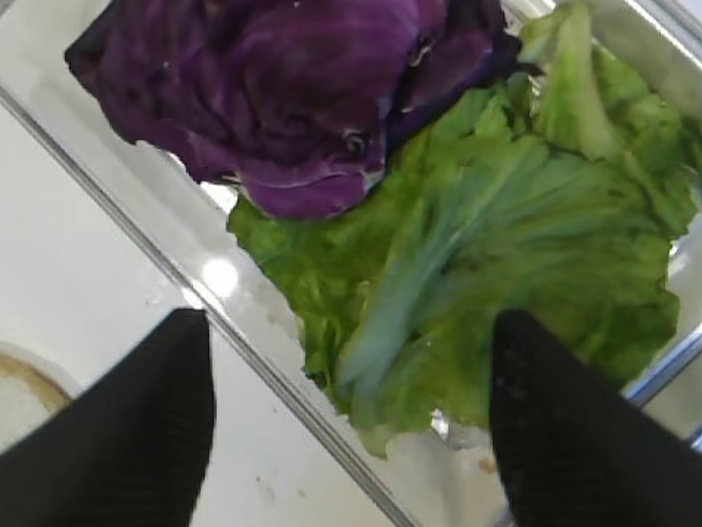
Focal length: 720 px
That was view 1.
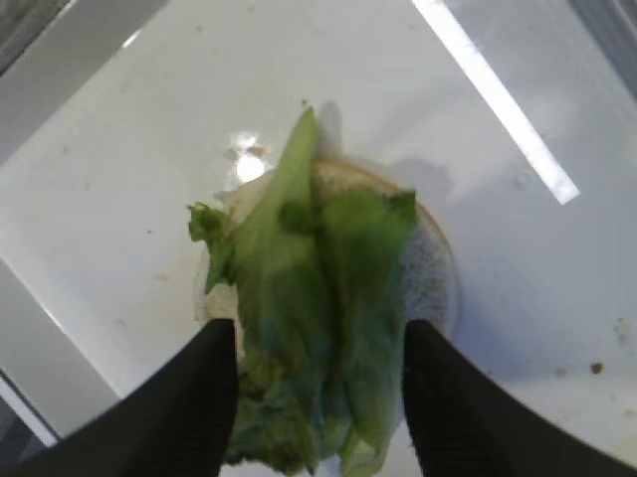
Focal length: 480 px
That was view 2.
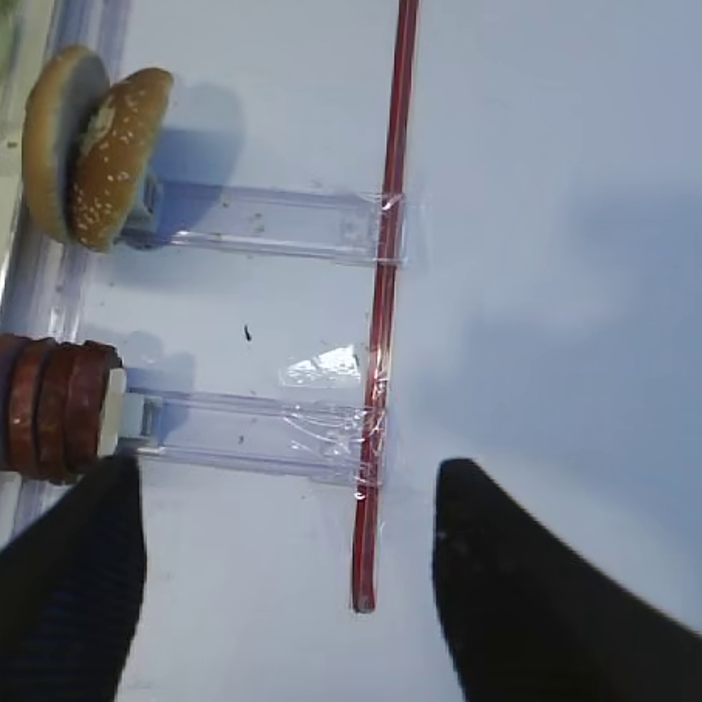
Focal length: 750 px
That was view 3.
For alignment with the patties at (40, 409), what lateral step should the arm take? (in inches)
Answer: Left 4.2 in
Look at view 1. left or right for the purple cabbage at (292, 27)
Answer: Left
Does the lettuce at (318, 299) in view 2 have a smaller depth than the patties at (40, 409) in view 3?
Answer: Yes
